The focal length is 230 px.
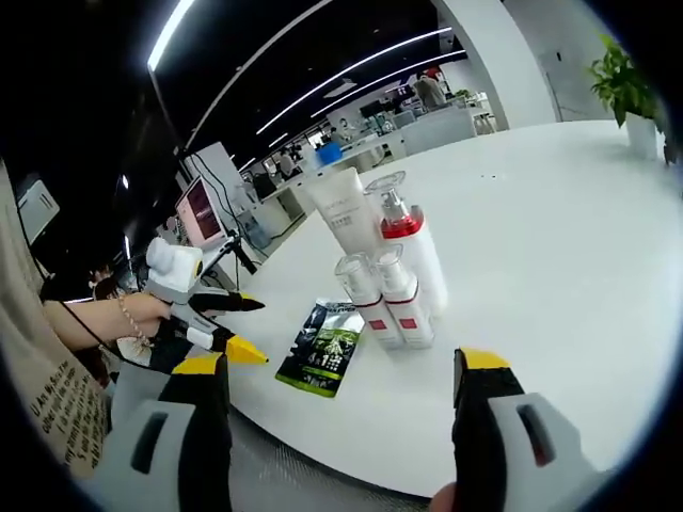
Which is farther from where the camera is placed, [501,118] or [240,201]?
[240,201]

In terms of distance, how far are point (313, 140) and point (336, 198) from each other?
5381 millimetres

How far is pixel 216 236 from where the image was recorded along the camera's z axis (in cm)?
66.8

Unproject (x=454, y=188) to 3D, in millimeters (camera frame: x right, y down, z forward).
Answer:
(282, -165, 488)

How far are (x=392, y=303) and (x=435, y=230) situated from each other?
25.0 cm

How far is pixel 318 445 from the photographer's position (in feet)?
0.543

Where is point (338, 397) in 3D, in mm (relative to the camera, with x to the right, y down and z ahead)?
(-1, 156, 210)

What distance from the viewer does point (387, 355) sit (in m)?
0.229

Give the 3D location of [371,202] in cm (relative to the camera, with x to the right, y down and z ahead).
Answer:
(2.8, -4.7, 19.5)

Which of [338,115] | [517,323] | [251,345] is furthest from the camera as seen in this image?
[338,115]

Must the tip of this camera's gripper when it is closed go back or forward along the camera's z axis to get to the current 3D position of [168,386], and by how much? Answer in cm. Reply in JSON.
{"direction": "back", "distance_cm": 6.8}

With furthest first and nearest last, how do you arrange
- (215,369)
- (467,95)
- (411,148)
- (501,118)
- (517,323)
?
1. (467,95)
2. (501,118)
3. (411,148)
4. (517,323)
5. (215,369)

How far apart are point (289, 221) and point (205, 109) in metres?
2.469

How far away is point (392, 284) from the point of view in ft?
0.575

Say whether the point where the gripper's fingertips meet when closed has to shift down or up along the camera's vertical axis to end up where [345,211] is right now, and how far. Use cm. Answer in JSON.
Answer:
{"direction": "up", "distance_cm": 9.8}

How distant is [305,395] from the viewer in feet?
0.757

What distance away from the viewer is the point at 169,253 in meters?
0.209

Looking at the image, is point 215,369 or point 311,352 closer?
point 215,369

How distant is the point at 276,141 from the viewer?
4804 mm

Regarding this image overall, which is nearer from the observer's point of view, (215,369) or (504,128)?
(215,369)

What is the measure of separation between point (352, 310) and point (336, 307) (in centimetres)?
3.4

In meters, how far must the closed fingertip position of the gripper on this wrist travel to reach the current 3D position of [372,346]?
0.137

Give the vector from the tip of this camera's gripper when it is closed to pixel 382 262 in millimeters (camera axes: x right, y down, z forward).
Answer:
(22, -49, 46)

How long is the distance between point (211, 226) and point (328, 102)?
204.80 inches

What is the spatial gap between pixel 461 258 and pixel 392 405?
22.0cm

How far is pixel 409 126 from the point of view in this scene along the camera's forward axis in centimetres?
107.9

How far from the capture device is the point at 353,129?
4.606 m
